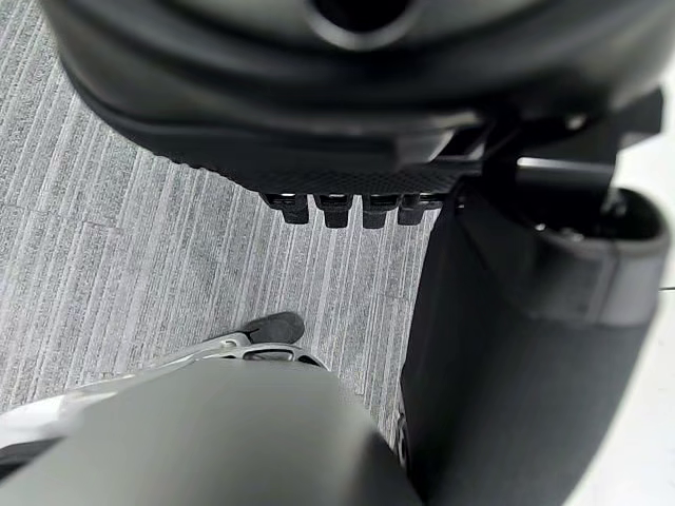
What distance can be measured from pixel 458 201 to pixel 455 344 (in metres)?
0.026

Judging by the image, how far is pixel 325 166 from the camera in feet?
0.222

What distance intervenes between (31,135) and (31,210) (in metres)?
0.128

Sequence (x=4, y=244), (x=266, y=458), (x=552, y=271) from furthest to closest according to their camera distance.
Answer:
1. (x=4, y=244)
2. (x=266, y=458)
3. (x=552, y=271)

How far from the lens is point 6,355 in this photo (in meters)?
0.489

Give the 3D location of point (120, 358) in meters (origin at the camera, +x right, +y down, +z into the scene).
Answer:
(-0.403, 0.158, 0.544)

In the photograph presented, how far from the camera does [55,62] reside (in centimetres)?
53.4

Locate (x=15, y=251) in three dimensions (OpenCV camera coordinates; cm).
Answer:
(-55.0, -2.7, 50.1)

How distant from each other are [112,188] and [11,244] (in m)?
0.175

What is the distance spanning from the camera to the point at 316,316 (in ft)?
2.137

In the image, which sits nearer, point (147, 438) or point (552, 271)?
point (552, 271)

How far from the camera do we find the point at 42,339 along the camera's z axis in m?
0.508

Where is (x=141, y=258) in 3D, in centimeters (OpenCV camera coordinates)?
(-37.7, -1.7, 56.0)

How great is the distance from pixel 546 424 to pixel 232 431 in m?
0.062

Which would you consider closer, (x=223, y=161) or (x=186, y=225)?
(x=223, y=161)

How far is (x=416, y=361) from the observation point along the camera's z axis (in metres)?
0.067

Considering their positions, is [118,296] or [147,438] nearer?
[147,438]

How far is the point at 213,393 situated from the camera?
0.264 ft

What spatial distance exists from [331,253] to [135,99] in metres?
0.621

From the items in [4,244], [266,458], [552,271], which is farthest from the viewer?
[4,244]

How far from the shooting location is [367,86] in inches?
1.87

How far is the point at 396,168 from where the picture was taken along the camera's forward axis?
0.068 m

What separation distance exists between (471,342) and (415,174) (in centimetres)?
3.9
